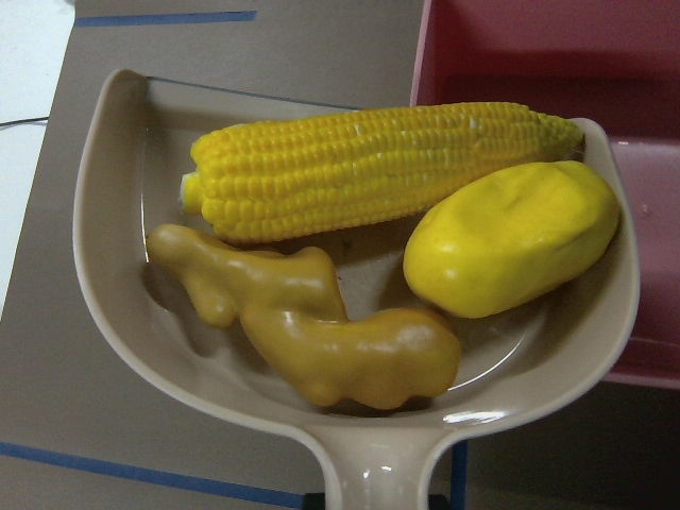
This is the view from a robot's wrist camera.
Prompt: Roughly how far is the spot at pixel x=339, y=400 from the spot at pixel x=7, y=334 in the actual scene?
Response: 39.7 cm.

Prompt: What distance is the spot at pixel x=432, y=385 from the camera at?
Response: 16.4 cm.

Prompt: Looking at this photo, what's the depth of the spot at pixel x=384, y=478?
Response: 12.8 cm.

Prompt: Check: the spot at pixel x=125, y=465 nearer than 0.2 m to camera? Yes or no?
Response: No.

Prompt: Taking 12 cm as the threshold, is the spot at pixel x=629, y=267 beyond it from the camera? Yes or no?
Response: Yes.

